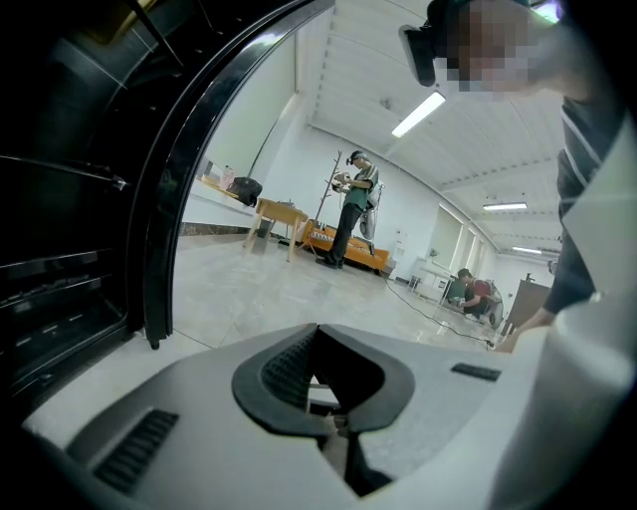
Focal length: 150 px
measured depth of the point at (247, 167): 6 ft
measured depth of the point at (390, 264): 10 ft
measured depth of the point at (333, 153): 10 ft
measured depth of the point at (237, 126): 4 ft
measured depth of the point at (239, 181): 5 ft
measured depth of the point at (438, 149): 7 ft
